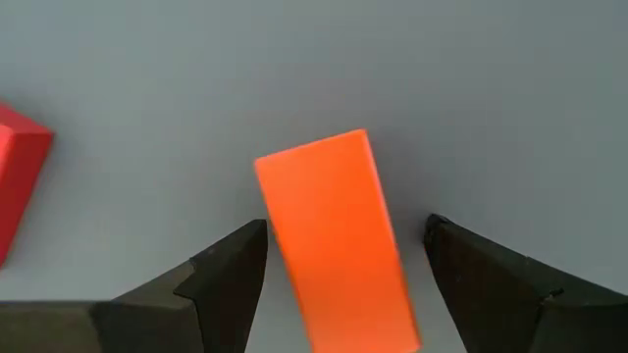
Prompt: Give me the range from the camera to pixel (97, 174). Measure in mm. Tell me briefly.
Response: The estimated depth of pixel (97, 174) from the camera is 111 millimetres.

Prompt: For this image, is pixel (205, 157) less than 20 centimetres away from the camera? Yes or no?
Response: Yes.

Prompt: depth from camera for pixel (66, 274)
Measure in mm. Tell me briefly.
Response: Looking through the camera, pixel (66, 274) is about 115 millimetres away.

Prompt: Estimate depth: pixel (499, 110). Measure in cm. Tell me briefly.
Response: The estimated depth of pixel (499, 110) from the camera is 10.3 centimetres.

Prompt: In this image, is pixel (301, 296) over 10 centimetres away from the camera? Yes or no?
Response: No.

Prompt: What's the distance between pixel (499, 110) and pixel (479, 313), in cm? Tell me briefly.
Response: The direct distance between pixel (499, 110) and pixel (479, 313) works out to 6.4 centimetres.

